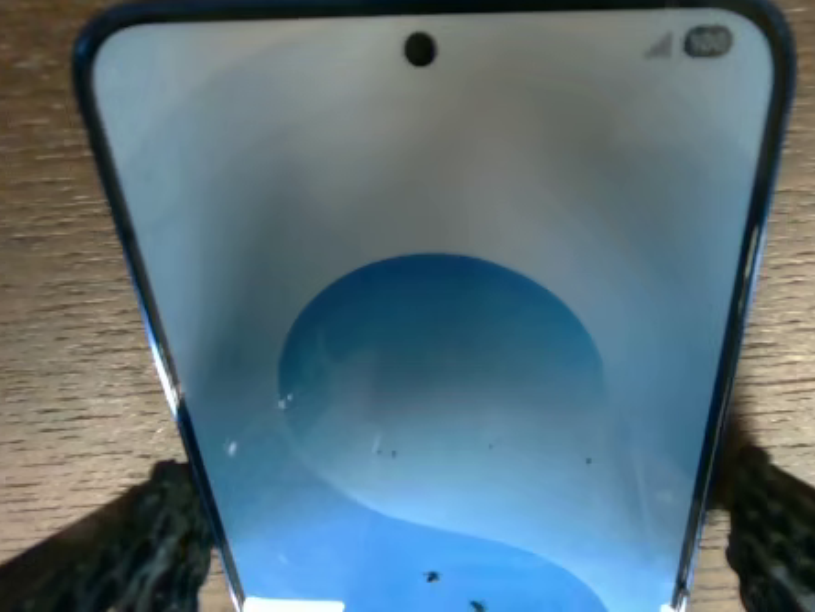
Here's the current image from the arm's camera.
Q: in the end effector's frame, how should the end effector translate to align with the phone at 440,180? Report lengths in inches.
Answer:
left: 0.1 in; up: 2.1 in
